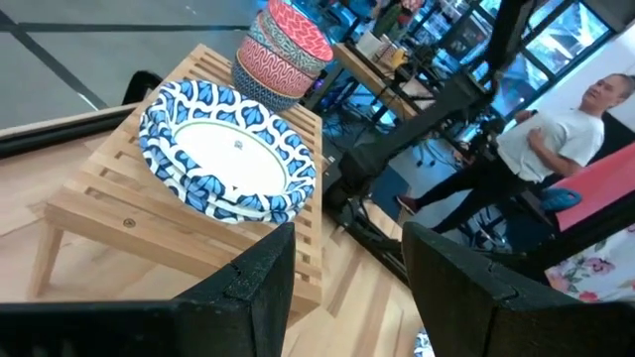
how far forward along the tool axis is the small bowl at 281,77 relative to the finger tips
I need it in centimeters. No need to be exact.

Roughly 38 cm

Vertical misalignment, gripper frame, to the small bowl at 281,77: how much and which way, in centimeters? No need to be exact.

Up by 4 cm

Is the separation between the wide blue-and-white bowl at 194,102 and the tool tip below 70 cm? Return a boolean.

True

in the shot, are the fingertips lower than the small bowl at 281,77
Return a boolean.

True

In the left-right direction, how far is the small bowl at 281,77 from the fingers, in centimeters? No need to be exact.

Left by 7 cm

